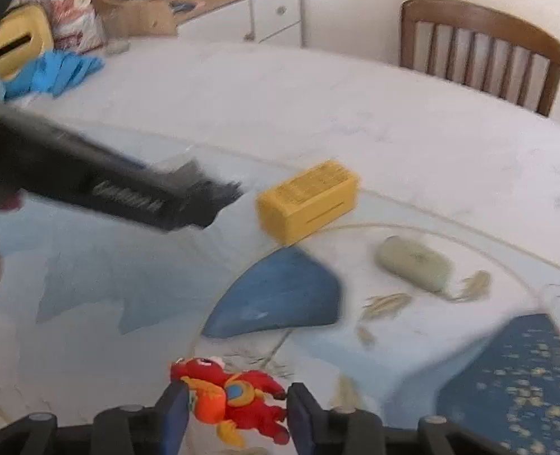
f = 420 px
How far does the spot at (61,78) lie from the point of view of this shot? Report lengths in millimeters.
569 mm.
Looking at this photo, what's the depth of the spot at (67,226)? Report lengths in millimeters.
325 mm.
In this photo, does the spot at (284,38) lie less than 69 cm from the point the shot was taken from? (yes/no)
No.
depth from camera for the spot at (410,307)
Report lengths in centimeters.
25.7 cm.
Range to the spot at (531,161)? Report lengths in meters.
0.391 m.
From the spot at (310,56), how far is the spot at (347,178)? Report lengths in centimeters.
35.9 cm.
